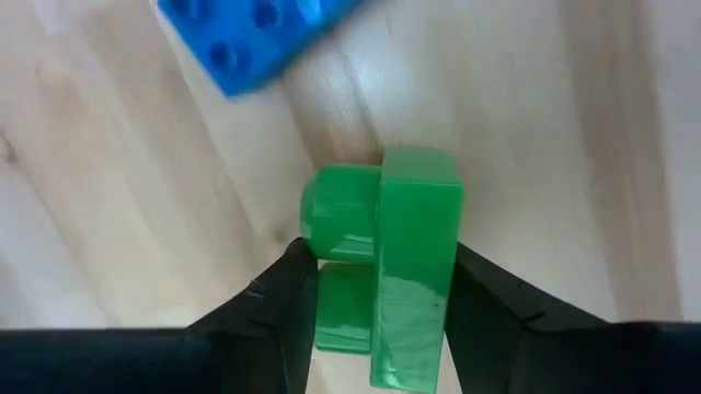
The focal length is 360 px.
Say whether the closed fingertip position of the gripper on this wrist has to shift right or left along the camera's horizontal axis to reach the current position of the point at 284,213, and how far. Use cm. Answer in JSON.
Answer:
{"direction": "left", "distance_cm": 3.4}

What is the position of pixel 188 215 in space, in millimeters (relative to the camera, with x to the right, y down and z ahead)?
(-63, 8, 140)

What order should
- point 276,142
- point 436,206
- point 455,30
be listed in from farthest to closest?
point 276,142, point 455,30, point 436,206

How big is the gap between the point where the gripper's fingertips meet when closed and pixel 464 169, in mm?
37

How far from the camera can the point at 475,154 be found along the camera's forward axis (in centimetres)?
11.0

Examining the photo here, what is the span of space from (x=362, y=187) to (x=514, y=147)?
52 millimetres

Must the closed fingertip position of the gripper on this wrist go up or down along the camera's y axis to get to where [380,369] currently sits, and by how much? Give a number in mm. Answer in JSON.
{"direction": "down", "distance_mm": 28}

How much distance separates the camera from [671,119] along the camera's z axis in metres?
0.097

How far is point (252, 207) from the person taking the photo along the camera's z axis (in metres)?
0.133

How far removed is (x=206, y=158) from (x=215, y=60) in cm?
4.5

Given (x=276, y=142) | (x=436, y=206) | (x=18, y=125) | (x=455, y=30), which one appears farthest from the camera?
(x=18, y=125)

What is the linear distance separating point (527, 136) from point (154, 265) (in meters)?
0.152

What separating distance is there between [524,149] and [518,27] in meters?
0.034

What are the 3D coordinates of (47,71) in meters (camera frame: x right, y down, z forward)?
(-0.113, -0.046, 0.132)

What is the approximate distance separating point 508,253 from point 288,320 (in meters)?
0.084

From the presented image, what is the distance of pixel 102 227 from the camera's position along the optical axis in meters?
0.151

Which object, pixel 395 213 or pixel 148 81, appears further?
pixel 148 81

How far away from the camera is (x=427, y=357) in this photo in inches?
3.59

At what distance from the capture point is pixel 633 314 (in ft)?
0.381

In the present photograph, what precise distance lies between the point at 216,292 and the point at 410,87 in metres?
0.113

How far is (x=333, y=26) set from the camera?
107 millimetres

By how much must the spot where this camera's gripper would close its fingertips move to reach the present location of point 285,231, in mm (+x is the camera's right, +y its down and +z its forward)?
(-34, -5, 24)

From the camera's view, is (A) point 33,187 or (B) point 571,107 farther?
(A) point 33,187

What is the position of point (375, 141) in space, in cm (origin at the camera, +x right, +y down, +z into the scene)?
(0.8, -1.7, 11.5)

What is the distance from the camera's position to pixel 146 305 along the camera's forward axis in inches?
6.33

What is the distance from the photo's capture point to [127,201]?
0.473 ft

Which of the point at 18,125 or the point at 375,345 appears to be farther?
the point at 18,125
